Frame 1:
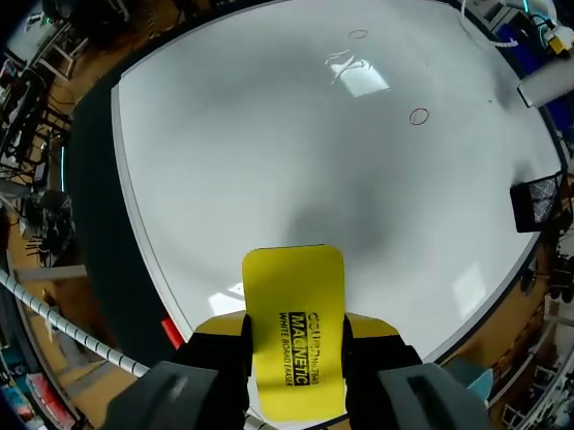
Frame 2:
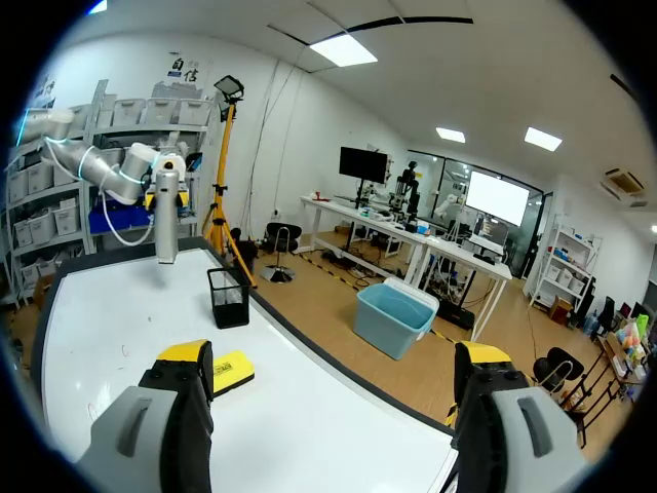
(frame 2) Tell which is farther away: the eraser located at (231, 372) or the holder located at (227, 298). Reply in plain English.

That would be the holder.

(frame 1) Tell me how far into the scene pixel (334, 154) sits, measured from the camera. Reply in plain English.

It's about 20.5 cm away.

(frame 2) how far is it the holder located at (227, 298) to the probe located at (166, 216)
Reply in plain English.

Roughly 19.7 cm.

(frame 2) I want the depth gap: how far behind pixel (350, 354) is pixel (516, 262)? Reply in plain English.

by 277.0 cm

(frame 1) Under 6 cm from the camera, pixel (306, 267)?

nope

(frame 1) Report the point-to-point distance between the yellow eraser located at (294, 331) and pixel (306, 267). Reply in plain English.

Somewhere around 3.1 cm.

